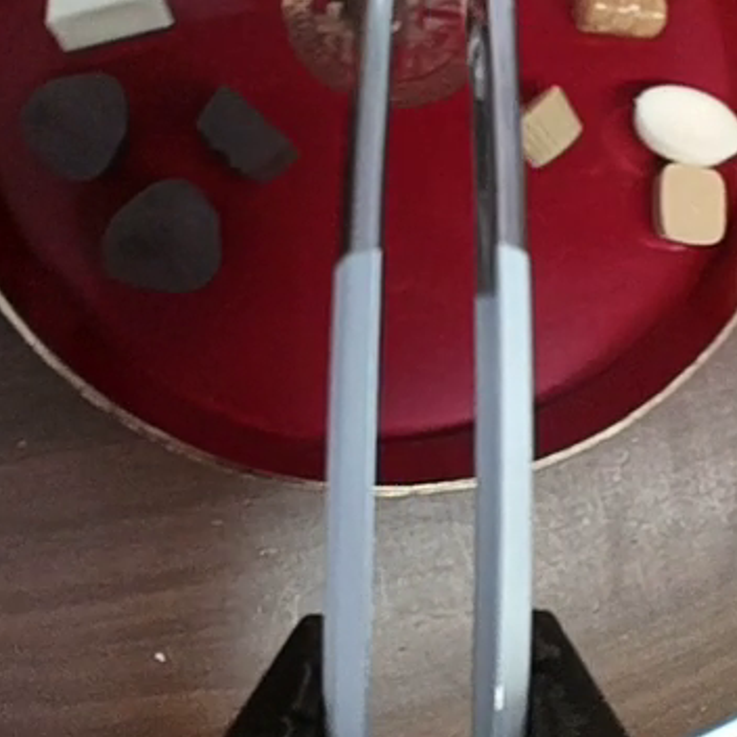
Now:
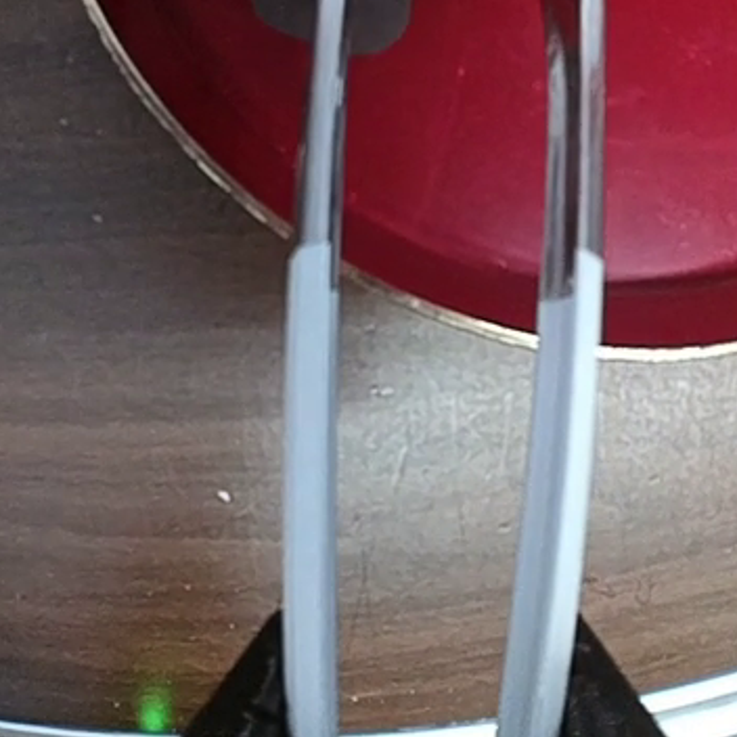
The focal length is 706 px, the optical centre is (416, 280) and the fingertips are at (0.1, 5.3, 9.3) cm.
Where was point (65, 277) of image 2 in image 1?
[4, 492]
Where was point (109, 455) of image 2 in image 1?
[62, 633]
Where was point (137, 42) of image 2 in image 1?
[24, 304]
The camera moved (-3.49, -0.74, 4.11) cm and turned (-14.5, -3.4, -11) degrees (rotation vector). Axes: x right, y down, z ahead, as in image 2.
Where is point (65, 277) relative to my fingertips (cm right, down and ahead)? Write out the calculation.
In image 1: (4, 492)
Lens distortion: too large to triangulate
Depth ≈ 16.7 cm
Right of the camera ≈ -9.0 cm
Down from the camera ≈ -0.1 cm
Offset = (right, down, depth) − fingertips = (-9.0, -0.1, 16.7) − (0.1, 5.3, 9.3) = (-9.1, -5.4, 7.4) cm
Would the fingertips close on that exact spot? no
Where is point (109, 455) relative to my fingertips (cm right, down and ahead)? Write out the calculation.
In image 1: (62, 633)
Lens distortion: too large to triangulate
Depth ≈ 17.9 cm
Right of the camera ≈ -8.5 cm
Down from the camera ≈ 4.8 cm
Offset = (right, down, depth) − fingertips = (-8.5, 4.8, 17.9) − (0.1, 5.3, 9.3) = (-8.6, -0.5, 8.6) cm
Would the fingertips close on that exact spot? no
